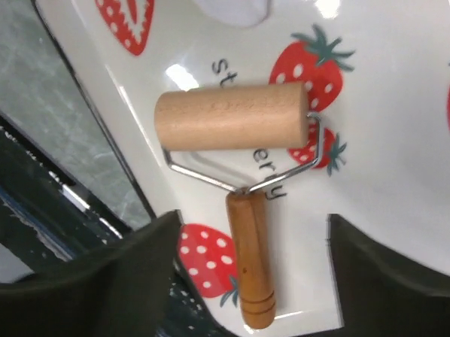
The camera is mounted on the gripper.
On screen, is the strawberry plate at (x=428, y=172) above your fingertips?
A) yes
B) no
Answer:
A
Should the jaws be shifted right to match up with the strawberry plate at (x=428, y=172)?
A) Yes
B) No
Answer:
A
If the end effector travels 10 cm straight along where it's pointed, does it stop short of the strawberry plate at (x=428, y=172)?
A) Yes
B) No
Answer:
B
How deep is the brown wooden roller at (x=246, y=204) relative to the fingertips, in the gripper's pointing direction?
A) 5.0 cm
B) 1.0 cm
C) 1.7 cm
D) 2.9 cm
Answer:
A
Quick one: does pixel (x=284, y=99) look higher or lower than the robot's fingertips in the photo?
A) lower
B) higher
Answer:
B
